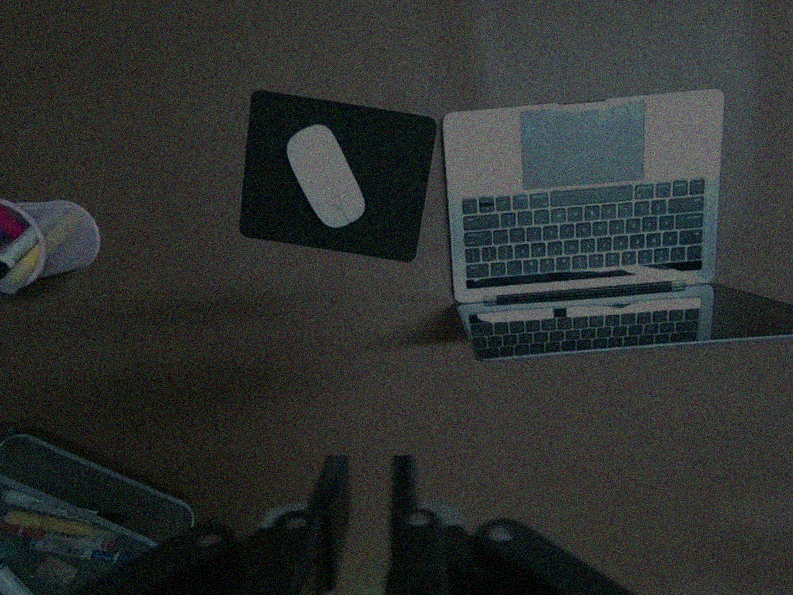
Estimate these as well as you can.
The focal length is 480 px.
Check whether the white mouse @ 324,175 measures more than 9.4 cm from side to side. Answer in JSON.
{"value": false}
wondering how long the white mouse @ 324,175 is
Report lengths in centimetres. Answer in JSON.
{"value_cm": 11.2}
